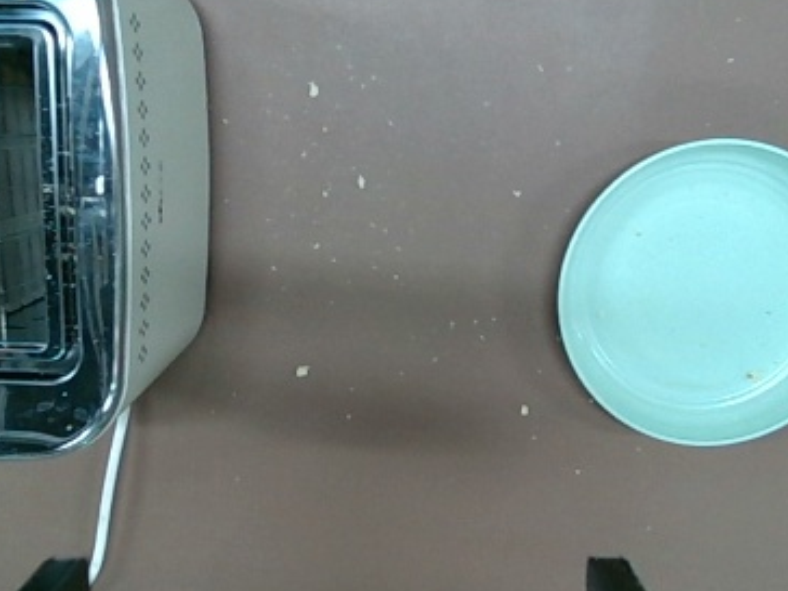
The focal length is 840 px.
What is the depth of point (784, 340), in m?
0.543
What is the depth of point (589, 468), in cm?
56.9
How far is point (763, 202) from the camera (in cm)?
52.8
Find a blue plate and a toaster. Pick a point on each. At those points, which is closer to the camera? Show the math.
Blue plate: pixel (717, 271), depth ≈ 53.8 cm
Toaster: pixel (48, 55), depth ≈ 35.1 cm
Compare the depths: 35.1 < 53.8
Closer to the camera: toaster
